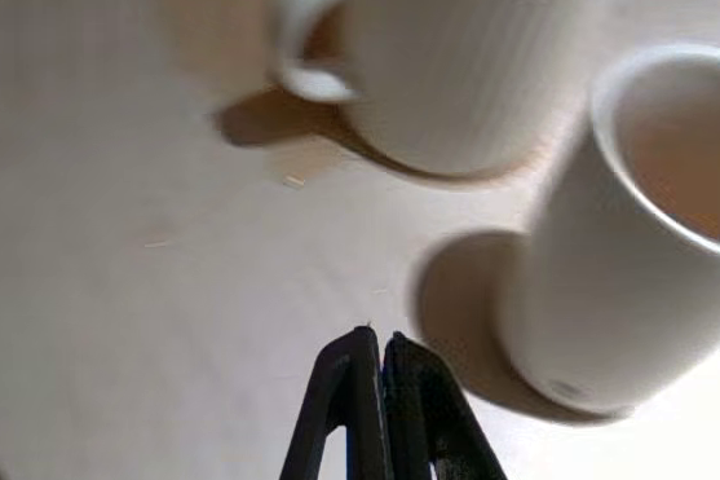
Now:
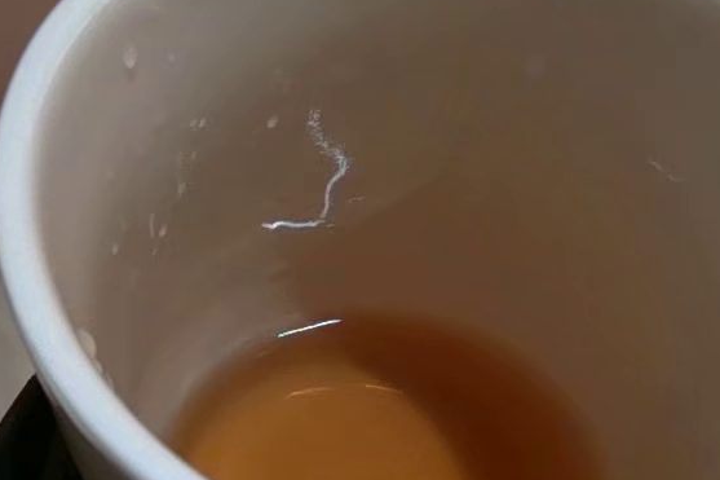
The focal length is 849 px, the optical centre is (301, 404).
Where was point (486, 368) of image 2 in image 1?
out of view
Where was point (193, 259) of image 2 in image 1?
out of view
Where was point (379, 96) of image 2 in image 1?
out of view
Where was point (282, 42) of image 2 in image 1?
out of view
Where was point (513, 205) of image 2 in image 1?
out of view
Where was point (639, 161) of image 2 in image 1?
out of view
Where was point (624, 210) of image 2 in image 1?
out of view
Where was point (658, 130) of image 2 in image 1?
out of view
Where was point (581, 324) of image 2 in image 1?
out of view
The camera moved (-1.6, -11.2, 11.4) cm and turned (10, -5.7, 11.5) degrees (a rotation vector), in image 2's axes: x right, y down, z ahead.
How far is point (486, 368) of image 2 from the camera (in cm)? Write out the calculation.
Same point in image 1: out of view, so can't triangulate
Estimated depth ≈ 16.4 cm
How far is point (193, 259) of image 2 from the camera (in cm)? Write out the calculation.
Same point in image 1: out of view, so can't triangulate
Estimated depth ≈ 14.1 cm
